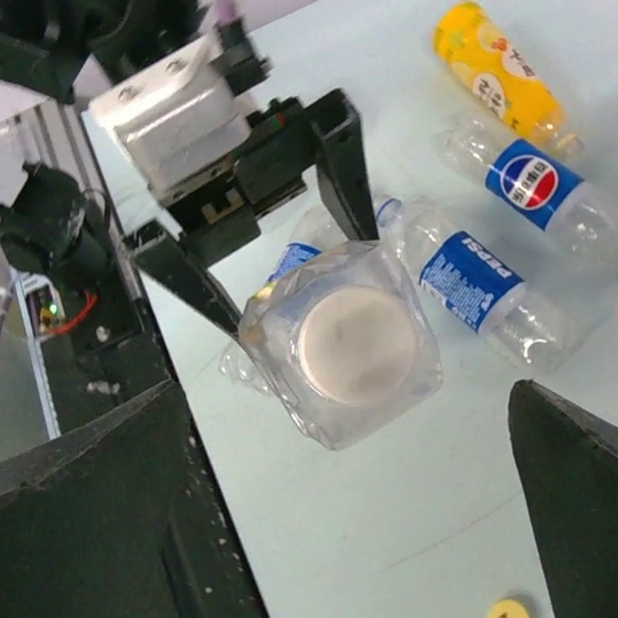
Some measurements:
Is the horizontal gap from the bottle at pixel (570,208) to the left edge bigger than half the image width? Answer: Yes.
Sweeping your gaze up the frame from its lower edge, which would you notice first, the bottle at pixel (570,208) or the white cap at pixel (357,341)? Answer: The white cap.
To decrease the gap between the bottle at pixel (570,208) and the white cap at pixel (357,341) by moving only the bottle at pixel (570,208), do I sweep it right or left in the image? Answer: Left.
